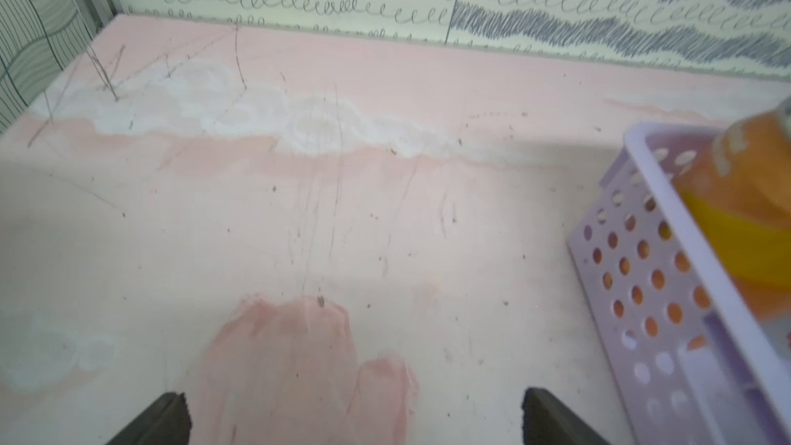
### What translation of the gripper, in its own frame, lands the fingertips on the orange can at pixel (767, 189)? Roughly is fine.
15 cm right, then 4 cm up, then 5 cm forward

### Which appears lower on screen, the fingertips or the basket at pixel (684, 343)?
the fingertips

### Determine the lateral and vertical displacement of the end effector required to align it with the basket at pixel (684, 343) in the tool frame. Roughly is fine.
14 cm right, then 2 cm down

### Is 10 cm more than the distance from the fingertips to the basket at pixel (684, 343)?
no

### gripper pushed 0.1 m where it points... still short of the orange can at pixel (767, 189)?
no

